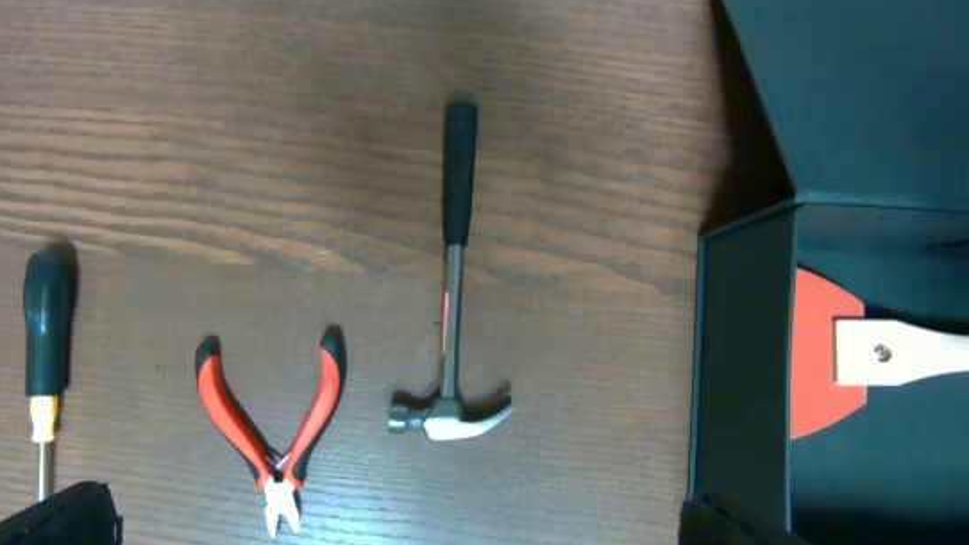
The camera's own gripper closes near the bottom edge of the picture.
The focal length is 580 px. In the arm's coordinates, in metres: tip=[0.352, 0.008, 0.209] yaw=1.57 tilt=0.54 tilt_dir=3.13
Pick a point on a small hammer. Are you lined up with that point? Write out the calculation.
Small hammer: pixel (442, 419)
Where the gripper would land: (395, 412)
Offset right in the image: about 0.025 m
Offset up in the image: about -0.003 m
Image right, in the arm's axes = (cos(yaw), sin(yaw)) = (cos(1.57), sin(1.57)) = (0.001, 1.000)
Image up, in the arm's axes = (-sin(yaw), cos(yaw)) = (-1.000, 0.001)
Move = offset right * image right + offset up * image up = 0.025 * (0.001, 1.000) + (-0.003) * (-1.000, 0.001) = (0.003, 0.025) m
New position = tip + move = (0.352, 0.008) + (0.003, 0.025) = (0.355, 0.033) m
Distance to move = sqrt(0.003^2 + 0.025^2) = 0.025 m
Lined up (within 0.02 m)? 0.025 >= 0.02, so no
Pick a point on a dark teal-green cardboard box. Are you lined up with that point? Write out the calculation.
Dark teal-green cardboard box: pixel (855, 58)
Where the gripper would land: (395, 412)
Offset right in the image: about 0.229 m
Offset up in the image: about 0.179 m
Image right, in the arm's axes = (cos(yaw), sin(yaw)) = (cos(1.57), sin(1.57)) = (0.001, 1.000)
Image up, in the arm's axes = (-sin(yaw), cos(yaw)) = (-1.000, 0.001)
Move = offset right * image right + offset up * image up = 0.229 * (0.001, 1.000) + 0.179 * (-1.000, 0.001) = (-0.179, 0.229) m
New position = tip + move = (0.352, 0.008) + (-0.179, 0.229) = (0.173, 0.237) m
Distance to move = sqrt((-0.179)^2 + 0.229^2) = 0.291 m
Lined up (within 0.02 m)? 0.291 >= 0.02, so no
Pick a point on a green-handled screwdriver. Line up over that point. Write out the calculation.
Green-handled screwdriver: pixel (49, 279)
Where the gripper would land: (395, 412)
Offset right in the image: about -0.181 m
Offset up in the image: about 0.068 m
Image right, in the arm's axes = (cos(yaw), sin(yaw)) = (cos(1.57), sin(1.57)) = (0.001, 1.000)
Image up, in the arm's axes = (-sin(yaw), cos(yaw)) = (-1.000, 0.001)
Move = offset right * image right + offset up * image up = -0.181 * (0.001, 1.000) + 0.068 * (-1.000, 0.001) = (-0.068, -0.181) m
New position = tip + move = (0.352, 0.008) + (-0.068, -0.181) = (0.284, -0.173) m
Distance to move = sqrt((-0.068)^2 + (-0.181)^2) = 0.193 m
Lined up already (within 0.02 m)? 0.193 >= 0.02, so no
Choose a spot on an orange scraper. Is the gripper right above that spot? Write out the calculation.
Orange scraper: pixel (855, 351)
Where the gripper would land: (395, 412)
Offset right in the image: about 0.234 m
Offset up in the image: about 0.033 m
Image right, in the arm's axes = (cos(yaw), sin(yaw)) = (cos(1.57), sin(1.57)) = (0.001, 1.000)
Image up, in the arm's axes = (-sin(yaw), cos(yaw)) = (-1.000, 0.001)
Move = offset right * image right + offset up * image up = 0.234 * (0.001, 1.000) + 0.033 * (-1.000, 0.001) = (-0.033, 0.234) m
New position = tip + move = (0.352, 0.008) + (-0.033, 0.234) = (0.319, 0.242) m
Distance to move = sqrt((-0.033)^2 + 0.234^2) = 0.236 m
Lined up (within 0.02 m)? 0.236 >= 0.02, so no
